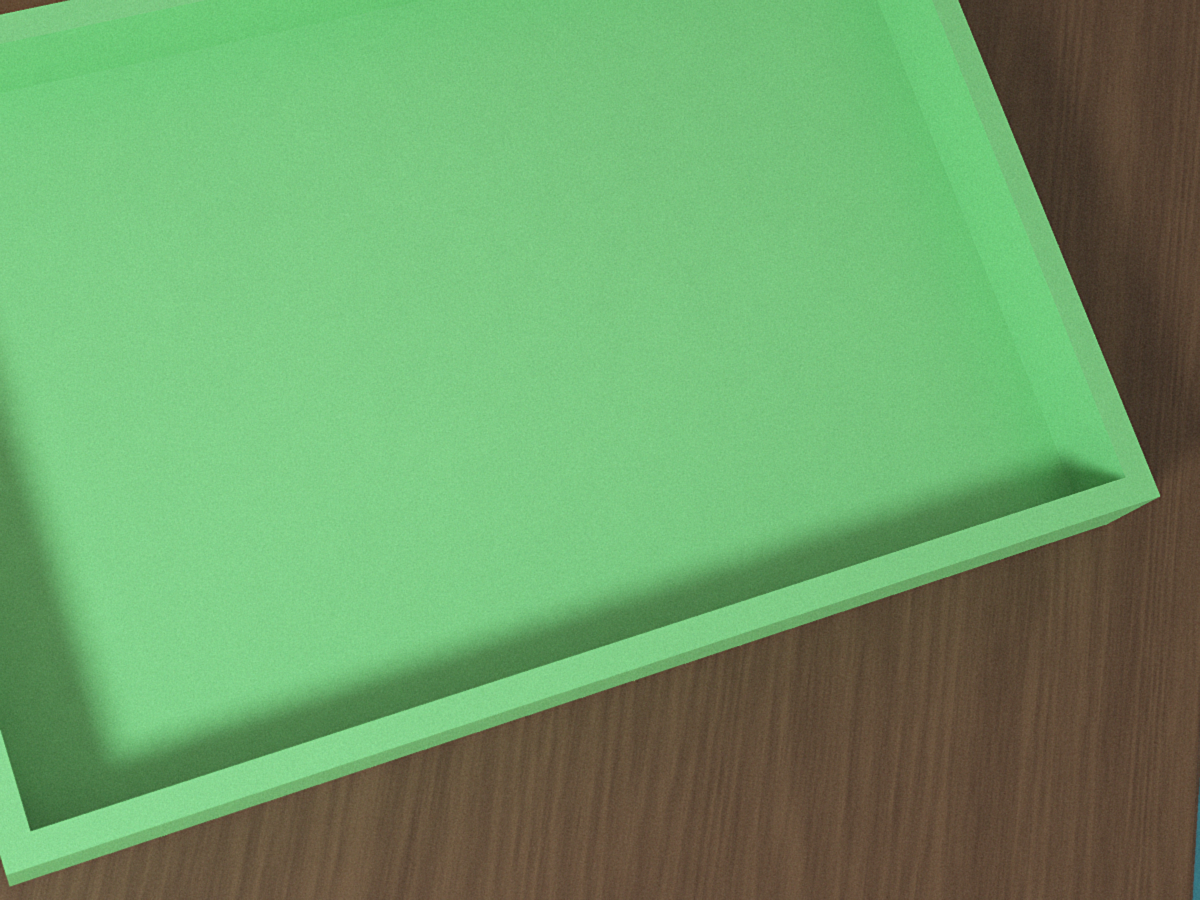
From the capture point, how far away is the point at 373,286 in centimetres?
54.9

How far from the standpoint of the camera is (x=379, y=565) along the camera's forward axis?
1.737ft

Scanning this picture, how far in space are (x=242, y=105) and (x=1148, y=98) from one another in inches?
10.17

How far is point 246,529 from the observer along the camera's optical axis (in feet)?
1.720

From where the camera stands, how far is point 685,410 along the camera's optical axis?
55.9 cm

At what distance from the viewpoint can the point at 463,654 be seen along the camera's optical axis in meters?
0.528

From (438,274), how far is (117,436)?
9.1 cm

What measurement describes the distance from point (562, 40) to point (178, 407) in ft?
0.475

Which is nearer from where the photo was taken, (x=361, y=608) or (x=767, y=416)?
(x=361, y=608)

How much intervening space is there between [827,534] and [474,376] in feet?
0.326

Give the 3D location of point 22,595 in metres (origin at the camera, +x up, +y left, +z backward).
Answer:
(-0.034, 0.135, -0.508)

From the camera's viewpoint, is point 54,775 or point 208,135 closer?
point 54,775

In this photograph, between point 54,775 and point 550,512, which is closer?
point 54,775

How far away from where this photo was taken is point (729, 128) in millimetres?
584

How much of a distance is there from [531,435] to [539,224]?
2.25 inches

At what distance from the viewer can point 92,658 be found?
0.508 m

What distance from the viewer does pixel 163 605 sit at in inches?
20.27

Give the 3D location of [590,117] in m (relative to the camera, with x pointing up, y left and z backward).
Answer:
(0.088, 0.003, -0.575)

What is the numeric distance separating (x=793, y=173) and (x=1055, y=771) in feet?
0.565

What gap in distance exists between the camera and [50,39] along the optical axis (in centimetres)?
52.1

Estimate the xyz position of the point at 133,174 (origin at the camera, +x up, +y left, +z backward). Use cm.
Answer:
(6.9, 11.6, -54.2)
